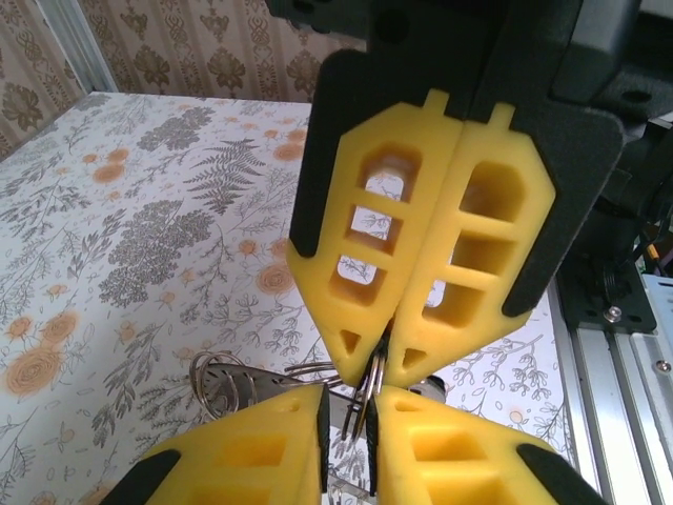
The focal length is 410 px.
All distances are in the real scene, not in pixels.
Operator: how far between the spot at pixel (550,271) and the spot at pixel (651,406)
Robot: Somewhere around 12.4 inches.
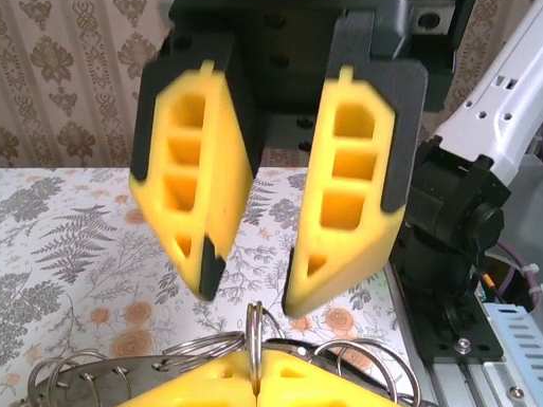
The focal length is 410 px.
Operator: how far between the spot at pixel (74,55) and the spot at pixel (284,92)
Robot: Somewhere around 23.4 inches.
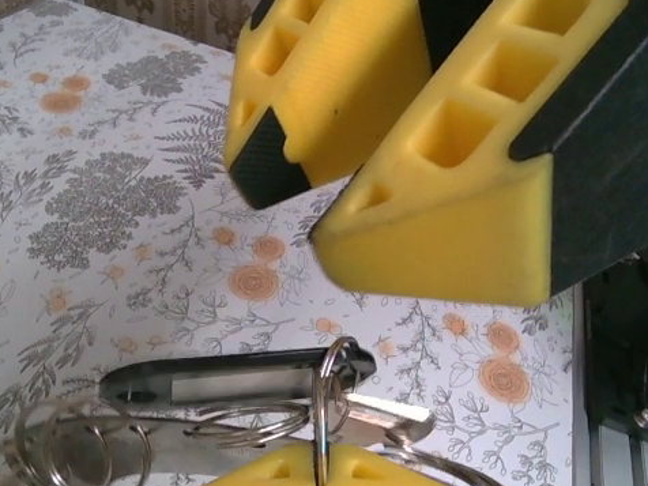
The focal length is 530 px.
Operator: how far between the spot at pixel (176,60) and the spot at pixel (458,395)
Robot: Somewhere around 20.1 inches.
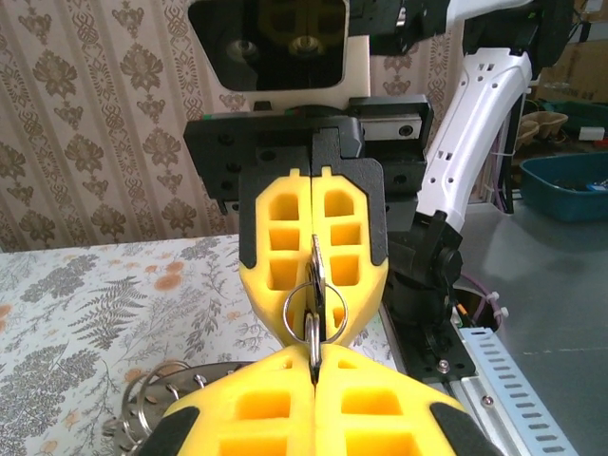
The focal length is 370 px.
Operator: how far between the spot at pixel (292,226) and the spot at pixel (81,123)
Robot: Somewhere around 26.0 inches.
